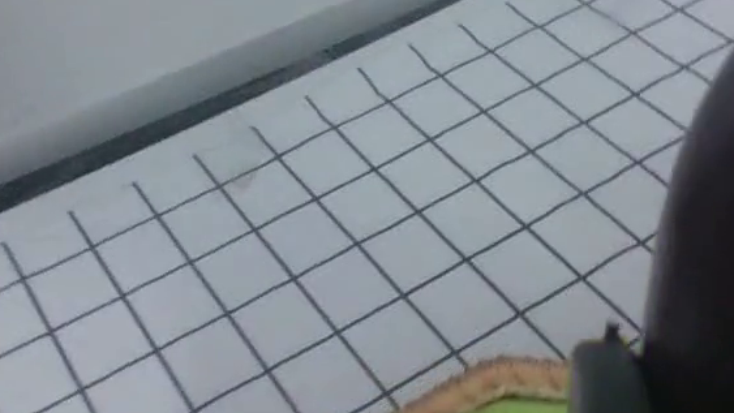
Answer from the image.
(1) How far away does the spot at pixel (613, 164) sit from the point where this was shot in cm?
Solution: 68.3
(2) What's the depth of the spot at pixel (544, 321) in this frame in cm?
Solution: 60.3
(3) What's the distance from my viewpoint to the spot at pixel (535, 405) in cm?
Solution: 39.7
(4) The spot at pixel (496, 229) is how far from the camera in cm?
Solution: 65.7
(5) Which is closer to where the photo was taken from, the spot at pixel (712, 141) or the spot at pixel (355, 231)?
Solution: spot at pixel (712, 141)
